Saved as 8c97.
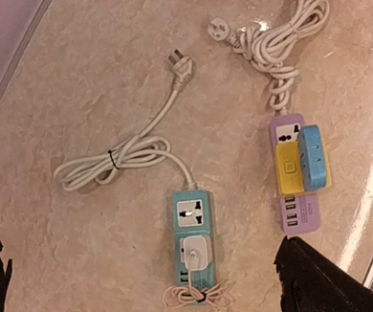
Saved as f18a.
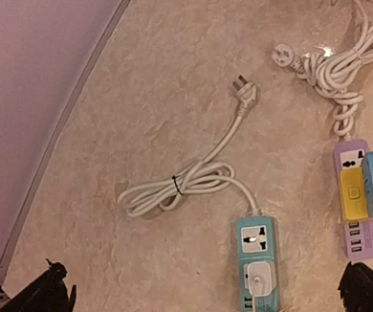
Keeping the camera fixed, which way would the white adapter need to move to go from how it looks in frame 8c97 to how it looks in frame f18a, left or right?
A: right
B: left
A: right
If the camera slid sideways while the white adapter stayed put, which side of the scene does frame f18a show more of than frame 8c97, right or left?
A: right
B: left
B: left
